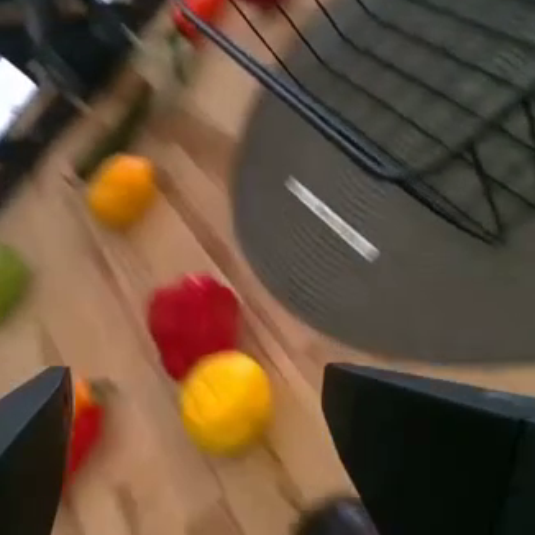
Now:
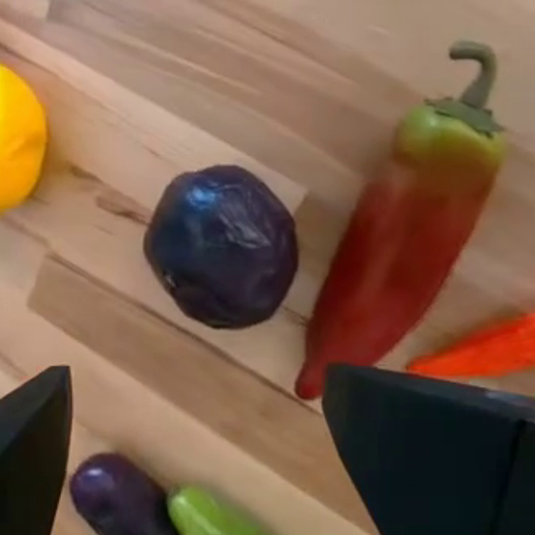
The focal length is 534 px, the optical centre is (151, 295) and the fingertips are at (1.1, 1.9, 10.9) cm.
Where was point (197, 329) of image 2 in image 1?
out of view
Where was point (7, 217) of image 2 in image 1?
[208, 459]
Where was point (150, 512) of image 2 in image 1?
out of view
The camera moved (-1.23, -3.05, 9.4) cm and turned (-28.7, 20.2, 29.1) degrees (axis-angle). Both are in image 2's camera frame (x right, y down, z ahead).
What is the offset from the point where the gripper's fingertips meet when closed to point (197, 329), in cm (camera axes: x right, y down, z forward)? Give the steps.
In image 1: out of view, so can't triangulate
Estimated depth ≈ 27.1 cm
Right of the camera = (x - centre x) × depth / focal length = (197 - 151) × 27.1 / 534 = 2.3 cm
Down from the camera = (y - centre y) × depth / focal length = (329 - 295) × 27.1 / 534 = 1.7 cm
Offset = (right, down, depth) - fingertips = (2.3, 1.7, 27.1) - (1.1, 1.9, 10.9) = (1.2, -0.2, 16.2) cm
Between the fingers? no
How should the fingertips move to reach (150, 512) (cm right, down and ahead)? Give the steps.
In image 1: out of view, so can't triangulate
Estimated depth ≈ 28.4 cm
Right of the camera = (x - centre x) × depth / focal length = (150 - 151) × 28.4 / 534 = -0.1 cm
Down from the camera = (y - centre y) × depth / focal length = (512 - 295) × 28.4 / 534 = 11.5 cm
Offset = (right, down, depth) - fingertips = (-0.1, 11.5, 28.4) - (1.1, 1.9, 10.9) = (-1.2, 9.6, 17.5) cm
Between the fingers? no
